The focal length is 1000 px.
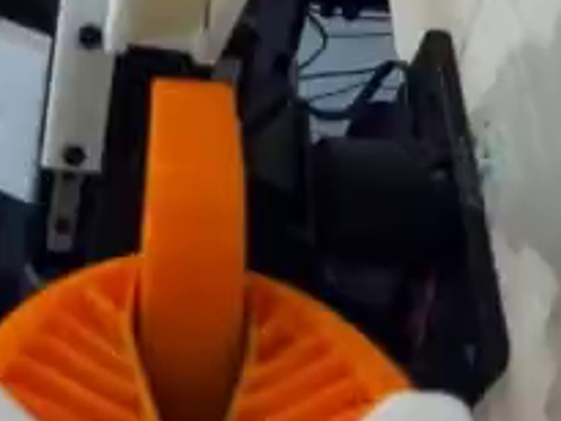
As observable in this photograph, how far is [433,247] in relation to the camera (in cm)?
47.1

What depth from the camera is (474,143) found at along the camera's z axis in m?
0.49

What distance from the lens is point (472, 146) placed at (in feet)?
1.59

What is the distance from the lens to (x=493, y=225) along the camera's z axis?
455mm

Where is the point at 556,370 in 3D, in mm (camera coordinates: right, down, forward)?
(101, 60, 385)

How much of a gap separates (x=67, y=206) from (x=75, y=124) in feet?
0.12

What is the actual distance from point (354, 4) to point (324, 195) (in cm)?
76.1

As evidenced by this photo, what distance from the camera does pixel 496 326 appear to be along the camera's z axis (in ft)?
1.41

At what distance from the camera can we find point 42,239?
0.34 m

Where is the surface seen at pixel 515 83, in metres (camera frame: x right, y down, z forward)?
(0.101, -0.055, 0.451)

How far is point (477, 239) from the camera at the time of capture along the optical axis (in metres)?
0.45

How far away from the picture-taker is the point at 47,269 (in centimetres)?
35.3

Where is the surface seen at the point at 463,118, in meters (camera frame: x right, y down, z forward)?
(0.087, -0.044, 0.496)

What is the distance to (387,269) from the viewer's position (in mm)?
483

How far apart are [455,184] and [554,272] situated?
87mm
